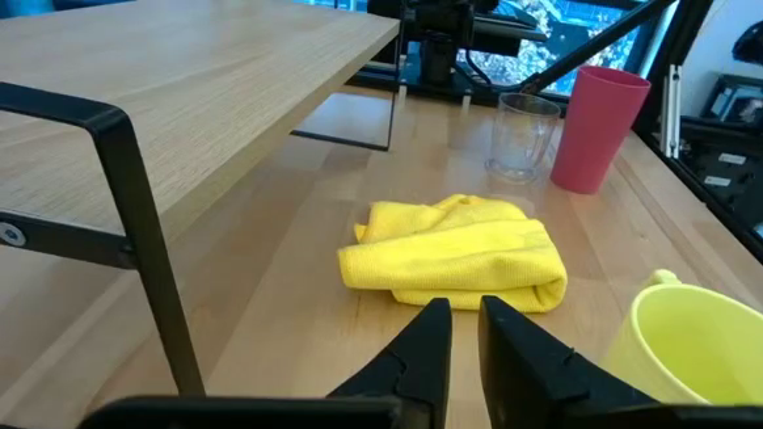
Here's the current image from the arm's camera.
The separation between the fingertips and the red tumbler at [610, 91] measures 16.1 inches.
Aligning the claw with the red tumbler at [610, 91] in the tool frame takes 7.1 inches to the right and 2.0 inches up.
